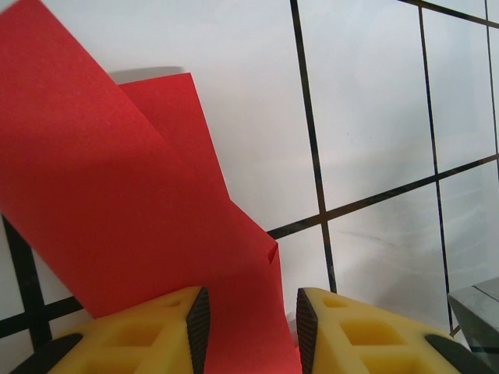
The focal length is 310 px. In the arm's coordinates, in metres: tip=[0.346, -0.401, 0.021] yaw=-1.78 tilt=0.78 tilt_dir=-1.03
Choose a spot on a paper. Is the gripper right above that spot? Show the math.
Paper: pixel (118, 195)
Where the gripper would land: (240, 295)
Offset right in the picture ~ -0.038 m
Offset up in the picture ~ 0.032 m
Picture right, in the arm's axes = (cos(yaw), sin(yaw)) = (cos(-1.78), sin(-1.78)) = (-0.208, -0.978)
Picture up, in the arm's axes = (-sin(yaw), cos(yaw)) = (0.978, -0.208)
Move = offset right * picture right + offset up * picture up = -0.038 * (-0.208, -0.978) + 0.032 * (0.978, -0.208) = (0.039, 0.031) m
Target = tip + move = (0.346, -0.401) + (0.039, 0.031) = (0.385, -0.370) m
Length of the move = sqrt(0.039**2 + 0.031**2) = 0.050 m
Lined up (within 0.02 m)? 0.050 >= 0.02, so no
